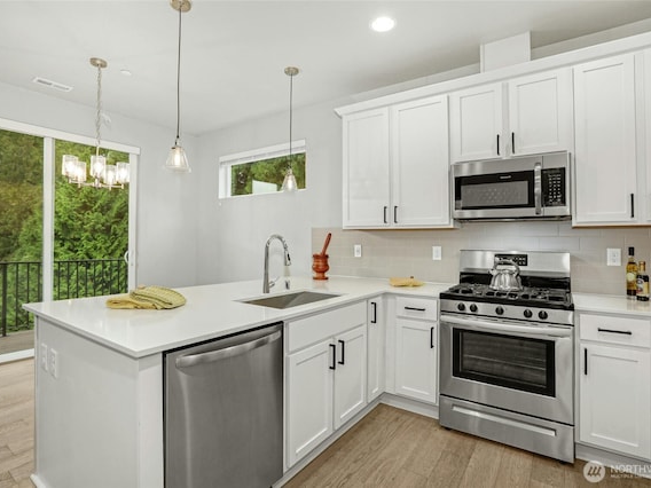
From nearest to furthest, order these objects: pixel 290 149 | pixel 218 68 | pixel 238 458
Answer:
pixel 238 458 → pixel 218 68 → pixel 290 149

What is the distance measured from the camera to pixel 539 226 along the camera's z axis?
277cm

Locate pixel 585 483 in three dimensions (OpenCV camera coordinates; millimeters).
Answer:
(1395, 1291, 1984)

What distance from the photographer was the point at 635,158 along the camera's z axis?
2239 millimetres

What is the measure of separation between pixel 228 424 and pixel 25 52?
337 cm

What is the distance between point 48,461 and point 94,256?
315cm

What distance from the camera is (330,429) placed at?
2215 millimetres

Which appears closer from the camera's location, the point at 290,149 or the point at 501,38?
the point at 501,38

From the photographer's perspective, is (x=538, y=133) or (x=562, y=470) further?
(x=538, y=133)

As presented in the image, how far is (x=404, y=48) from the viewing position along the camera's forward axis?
2.85m

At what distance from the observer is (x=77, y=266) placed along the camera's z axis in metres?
4.52

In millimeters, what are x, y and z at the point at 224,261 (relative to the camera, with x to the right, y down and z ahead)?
(-1378, 241, 4955)

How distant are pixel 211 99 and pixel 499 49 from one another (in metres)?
2.79

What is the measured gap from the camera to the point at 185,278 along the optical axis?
515cm

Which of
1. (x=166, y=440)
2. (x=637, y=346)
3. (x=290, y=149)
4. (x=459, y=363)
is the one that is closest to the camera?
(x=166, y=440)

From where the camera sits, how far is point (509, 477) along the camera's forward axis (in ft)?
6.68

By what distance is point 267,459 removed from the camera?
5.79 feet

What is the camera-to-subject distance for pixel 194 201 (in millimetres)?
5267

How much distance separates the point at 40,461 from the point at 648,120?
12.8ft

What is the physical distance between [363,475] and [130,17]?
10.7 feet

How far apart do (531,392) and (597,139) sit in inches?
64.8

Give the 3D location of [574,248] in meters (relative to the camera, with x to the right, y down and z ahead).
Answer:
(1.80, 0.03, 2.66)
